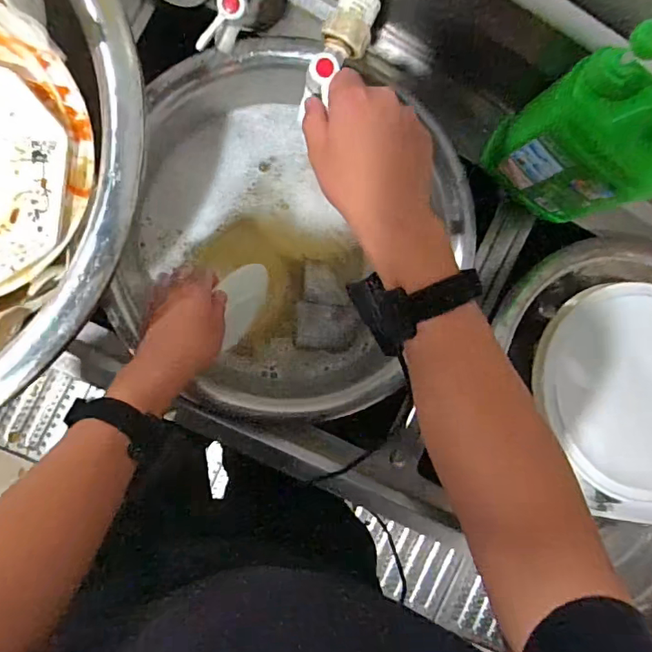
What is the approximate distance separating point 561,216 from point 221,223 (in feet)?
1.486

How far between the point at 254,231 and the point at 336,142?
0.373m

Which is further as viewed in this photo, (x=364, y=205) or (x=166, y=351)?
(x=166, y=351)

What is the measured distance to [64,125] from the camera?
48.9cm

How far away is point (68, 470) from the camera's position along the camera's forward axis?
0.350 m

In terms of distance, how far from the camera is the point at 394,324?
0.407m

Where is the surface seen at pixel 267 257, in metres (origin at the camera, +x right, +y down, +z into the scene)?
(-0.083, -0.097, 0.726)

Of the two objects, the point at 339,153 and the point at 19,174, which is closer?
the point at 339,153

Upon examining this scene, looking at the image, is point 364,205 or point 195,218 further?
point 195,218

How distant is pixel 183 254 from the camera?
702mm

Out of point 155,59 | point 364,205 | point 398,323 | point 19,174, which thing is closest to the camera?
point 364,205

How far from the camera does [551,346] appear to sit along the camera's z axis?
68.5 cm

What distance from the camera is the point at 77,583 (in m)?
0.339

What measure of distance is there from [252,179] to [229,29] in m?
0.248

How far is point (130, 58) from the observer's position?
1.462 feet

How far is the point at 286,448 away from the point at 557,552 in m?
0.385

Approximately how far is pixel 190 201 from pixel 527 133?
435 millimetres

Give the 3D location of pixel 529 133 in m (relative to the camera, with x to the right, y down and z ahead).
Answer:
(0.230, -0.218, 0.575)

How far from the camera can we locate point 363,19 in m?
0.439

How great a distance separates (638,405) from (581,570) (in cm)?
55.1

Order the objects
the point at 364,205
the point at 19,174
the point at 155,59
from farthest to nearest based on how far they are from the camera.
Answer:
the point at 155,59
the point at 19,174
the point at 364,205

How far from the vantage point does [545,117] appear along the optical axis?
1.796 ft

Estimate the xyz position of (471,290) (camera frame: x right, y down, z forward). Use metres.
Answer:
(0.108, -0.027, 0.378)
